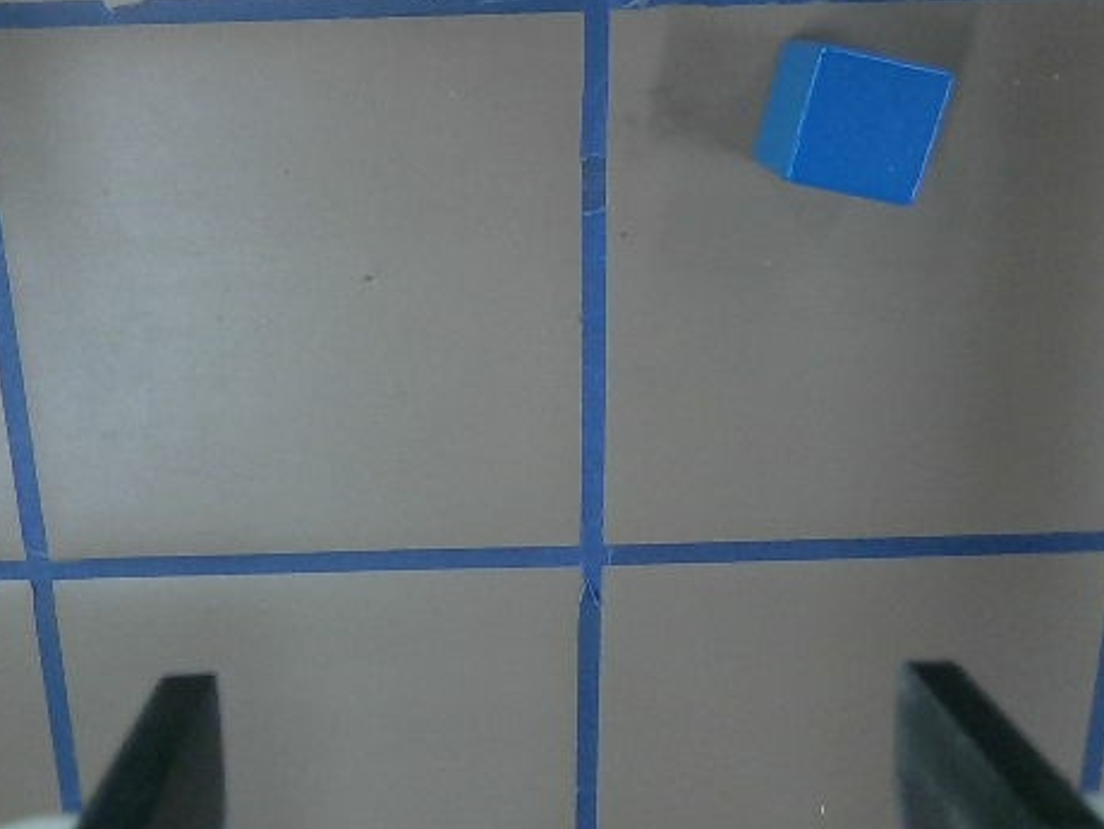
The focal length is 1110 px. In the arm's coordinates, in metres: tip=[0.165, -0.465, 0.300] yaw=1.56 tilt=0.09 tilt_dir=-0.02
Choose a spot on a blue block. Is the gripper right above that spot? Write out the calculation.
Blue block: at (851, 125)
Where the gripper would land: (499, 285)
Gap right in the picture ≈ 0.124 m
Gap up in the picture ≈ 0.065 m
Picture right, in the arm's axes = (cos(yaw), sin(yaw)) = (cos(1.56), sin(1.56)) = (0.011, 1.000)
Picture up, in the arm's axes = (-sin(yaw), cos(yaw)) = (-1.000, 0.011)
Move = gap right × picture right + gap up × picture up = 0.124 × (0.011, 1.000) + 0.065 × (-1.000, 0.011) = (-0.064, 0.125) m
Goal = tip + move = (0.165, -0.465) + (-0.064, 0.125) = (0.101, -0.340) m
Distance to move = √((-0.064)² + 0.125²) = 0.140 m
Lined up (within 0.02 m)? 0.140 ≥ 0.02, so no
